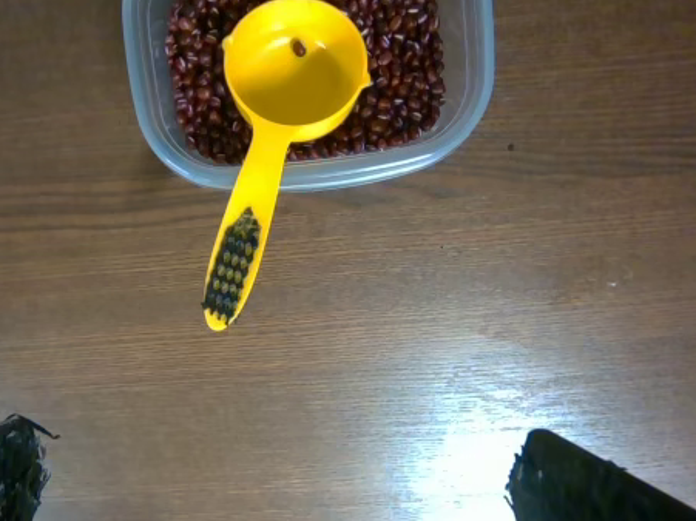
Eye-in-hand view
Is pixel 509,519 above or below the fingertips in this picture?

below

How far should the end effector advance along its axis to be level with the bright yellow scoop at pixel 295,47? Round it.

20 cm

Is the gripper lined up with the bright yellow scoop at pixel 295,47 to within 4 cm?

no

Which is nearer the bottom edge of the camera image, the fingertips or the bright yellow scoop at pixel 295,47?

the fingertips

